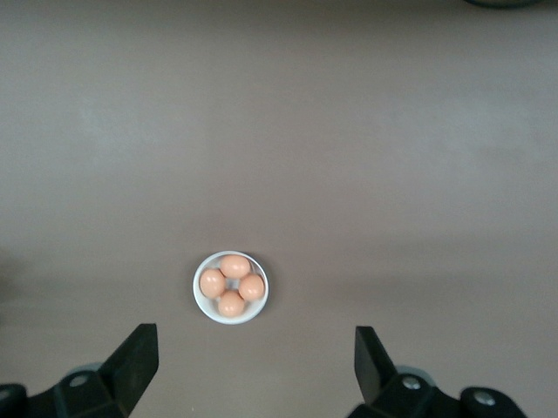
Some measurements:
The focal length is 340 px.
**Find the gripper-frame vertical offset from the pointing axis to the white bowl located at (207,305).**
14.0 centimetres down

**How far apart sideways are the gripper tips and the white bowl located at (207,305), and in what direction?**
10.6 centimetres to the left

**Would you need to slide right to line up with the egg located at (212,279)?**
No

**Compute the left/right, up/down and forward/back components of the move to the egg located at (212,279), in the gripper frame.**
9.5 centimetres to the left, 9.3 centimetres down and 36.7 centimetres forward

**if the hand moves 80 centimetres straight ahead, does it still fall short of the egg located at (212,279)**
No

